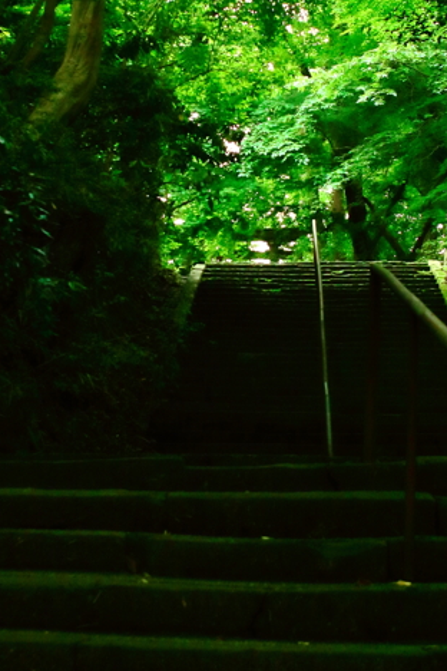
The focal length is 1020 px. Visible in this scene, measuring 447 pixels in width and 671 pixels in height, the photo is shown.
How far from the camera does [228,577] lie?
387 centimetres

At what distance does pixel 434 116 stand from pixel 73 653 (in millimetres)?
14640

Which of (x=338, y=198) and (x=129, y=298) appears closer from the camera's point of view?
(x=129, y=298)

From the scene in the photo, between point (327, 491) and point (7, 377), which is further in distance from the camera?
point (7, 377)

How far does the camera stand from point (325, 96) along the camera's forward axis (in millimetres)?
16576

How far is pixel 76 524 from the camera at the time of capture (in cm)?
429

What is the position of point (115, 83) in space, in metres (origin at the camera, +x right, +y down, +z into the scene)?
(-1.08, -2.49, 9.91)

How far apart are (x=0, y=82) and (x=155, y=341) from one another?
2.73m

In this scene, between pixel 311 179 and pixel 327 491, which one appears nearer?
pixel 327 491

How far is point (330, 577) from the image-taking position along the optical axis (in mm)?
3818

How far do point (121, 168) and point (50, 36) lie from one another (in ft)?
4.89

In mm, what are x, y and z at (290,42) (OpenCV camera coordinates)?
(1033, -4555, 15407)

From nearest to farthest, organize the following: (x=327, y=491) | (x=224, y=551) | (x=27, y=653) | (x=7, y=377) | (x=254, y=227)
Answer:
(x=27, y=653) < (x=224, y=551) < (x=327, y=491) < (x=7, y=377) < (x=254, y=227)

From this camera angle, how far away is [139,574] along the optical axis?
387 cm

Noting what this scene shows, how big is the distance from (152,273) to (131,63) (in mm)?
2173

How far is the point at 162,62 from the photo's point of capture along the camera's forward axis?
1155 cm

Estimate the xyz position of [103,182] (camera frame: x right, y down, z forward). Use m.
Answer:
(-1.03, -1.32, 8.72)

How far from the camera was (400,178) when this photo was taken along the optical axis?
1873 cm

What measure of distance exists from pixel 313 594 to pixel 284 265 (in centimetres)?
944

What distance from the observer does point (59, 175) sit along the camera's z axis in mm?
7586

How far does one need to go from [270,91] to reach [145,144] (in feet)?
26.5

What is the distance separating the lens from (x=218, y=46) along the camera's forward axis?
1431cm

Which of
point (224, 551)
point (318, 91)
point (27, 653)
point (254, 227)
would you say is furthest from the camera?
point (254, 227)
